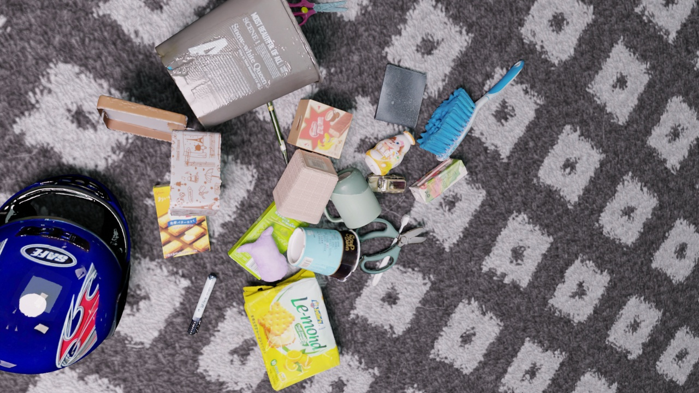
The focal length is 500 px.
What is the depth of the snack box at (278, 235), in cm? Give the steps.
Edge pixels: (301, 221), (253, 275)
Actual size across the line of sight ≈ 14.9 cm
Size in pixels = √((301 − 253)² + (275 − 221)²) = 72 px
Distance from the camera = focal length × actual size / size in pixels = 500 × 14.9 / 72 = 103.5 cm
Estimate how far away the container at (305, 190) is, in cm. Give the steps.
Edge pixels: (319, 154), (290, 218)
Actual size across the line of sight ≈ 13.7 cm
Size in pixels = √((319 − 290)² + (218 − 154)²) = 70 px
Distance from the camera = focal length × actual size / size in pixels = 500 × 13.7 / 70 = 97.9 cm
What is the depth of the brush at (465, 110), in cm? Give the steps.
Edge pixels: (522, 59), (438, 160)
Actual size across the line of sight ≈ 29.1 cm
Size in pixels = √((522 − 438)² + (160 − 59)²) = 131 px
Distance from the camera = focal length × actual size / size in pixels = 500 × 29.1 / 131 = 111.1 cm
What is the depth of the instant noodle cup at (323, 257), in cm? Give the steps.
Edge pixels: (287, 254), (359, 254)
Actual size across the line of sight ≈ 14.8 cm
Size in pixels = 359 − 287 = 72 px
Distance from the camera = focal length × actual size / size in pixels = 500 × 14.8 / 72 = 102.8 cm
